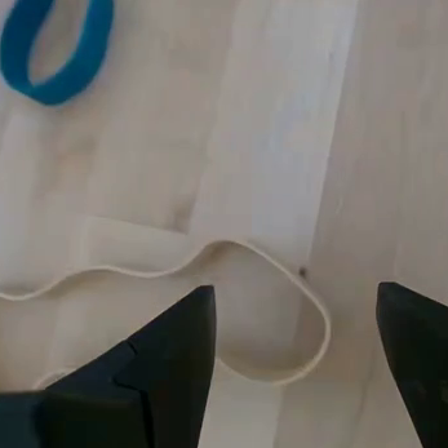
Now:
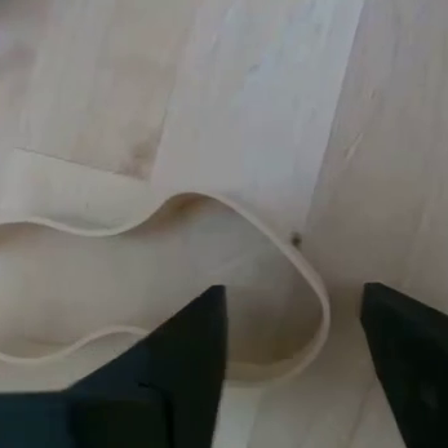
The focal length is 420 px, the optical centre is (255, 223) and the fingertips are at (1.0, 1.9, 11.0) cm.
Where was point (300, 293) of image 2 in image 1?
[308, 312]
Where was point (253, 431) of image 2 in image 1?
[278, 431]
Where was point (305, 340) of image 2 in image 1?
[315, 351]
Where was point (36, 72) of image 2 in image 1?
[99, 156]
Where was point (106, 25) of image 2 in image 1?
[150, 119]
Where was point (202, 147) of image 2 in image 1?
[227, 207]
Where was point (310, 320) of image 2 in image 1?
[317, 335]
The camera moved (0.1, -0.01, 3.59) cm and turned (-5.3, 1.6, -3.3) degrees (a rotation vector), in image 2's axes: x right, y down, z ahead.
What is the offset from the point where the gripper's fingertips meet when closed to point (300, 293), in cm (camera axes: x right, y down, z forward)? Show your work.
Same point in image 1: (308, 312)
Lens distortion: small, but the shift is too small to rely on once the turn is undone
Estimated depth ≈ 10.8 cm
Right of the camera = (x - centre x) × depth / focal length = (300 - 255) × 10.8 / 420 = 1.2 cm
Down from the camera = (y - centre y) × depth / focal length = (293 - 223) × 10.8 / 420 = 1.8 cm
From the fingertips = (right, down, depth) - fingertips = (1.2, 1.8, 10.8) - (1.0, 1.9, 11.0) = (0.2, -0.1, -0.2) cm
If I closed now, would that point be between the fingertips? yes
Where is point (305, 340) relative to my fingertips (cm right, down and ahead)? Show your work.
Same point in image 1: (315, 351)
Lens distortion: small
With the camera's turn undone = (315, 351) rotated by (5.3, -1.6, 3.3) degrees = (296, 312)
Disparity in y = 312 - 340 = -28 px
Pixels from centre = 312 - 223 = 89 px
Depth = (focal length × move down - pixels from centre × move ahead) / disparity = (420 × (-0.01) - 89 × 3.59) / (-28) = (-4.2 - 319.51) / (-28) = -323.71 / (-28) = 11.6 cm
Right of the camera = (x - centre x) × depth / focal length = (305 - 255) × 11.6 / 420 = 1.4 cm
Down from the camera = (y - centre y) × depth / focal length = (340 - 223) × 11.6 / 420 = 3.2 cm
From the fingertips = (right, down, depth) - fingertips = (1.4, 3.2, 11.6) - (1.0, 1.9, 11.0) = (0.4, 1.3, 0.6) cm
If I closed now, would that point be between the fingertips? maybe
